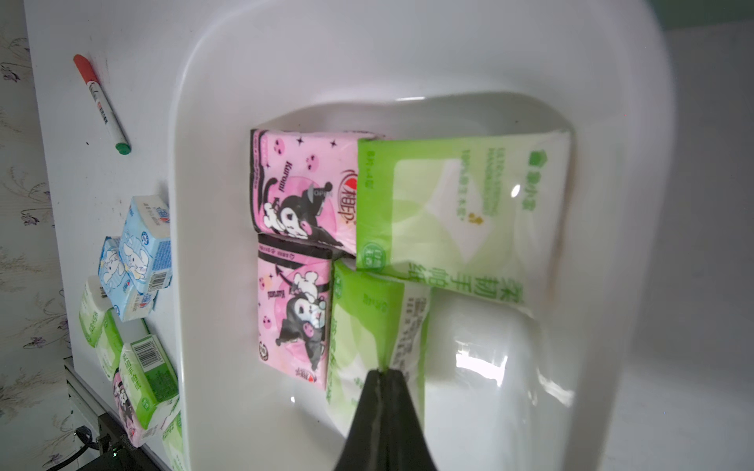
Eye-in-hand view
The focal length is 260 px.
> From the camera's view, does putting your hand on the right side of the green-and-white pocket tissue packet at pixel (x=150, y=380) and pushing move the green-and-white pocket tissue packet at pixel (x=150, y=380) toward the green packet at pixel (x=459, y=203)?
no
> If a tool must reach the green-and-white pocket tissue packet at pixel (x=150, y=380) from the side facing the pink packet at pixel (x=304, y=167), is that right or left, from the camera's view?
right
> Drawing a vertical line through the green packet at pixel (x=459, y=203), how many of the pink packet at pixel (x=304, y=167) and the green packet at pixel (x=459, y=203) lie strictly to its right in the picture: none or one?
none
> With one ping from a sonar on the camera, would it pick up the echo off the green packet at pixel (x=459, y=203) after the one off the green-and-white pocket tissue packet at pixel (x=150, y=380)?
no
